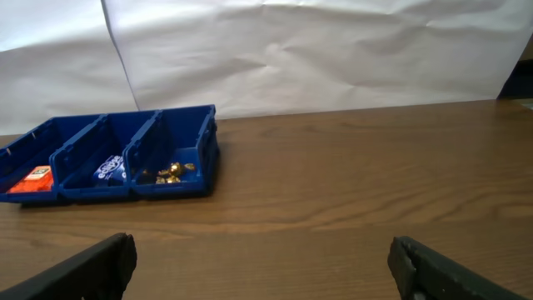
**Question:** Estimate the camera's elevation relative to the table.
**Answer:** 0.248m

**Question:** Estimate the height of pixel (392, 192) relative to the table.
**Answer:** 0.000m

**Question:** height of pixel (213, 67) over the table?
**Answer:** 0.120m

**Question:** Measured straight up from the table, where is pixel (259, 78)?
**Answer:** 0.091m

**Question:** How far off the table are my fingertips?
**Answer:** 0.171m

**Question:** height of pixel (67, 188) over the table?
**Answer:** 0.038m

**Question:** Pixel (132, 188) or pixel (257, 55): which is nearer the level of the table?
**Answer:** pixel (132, 188)

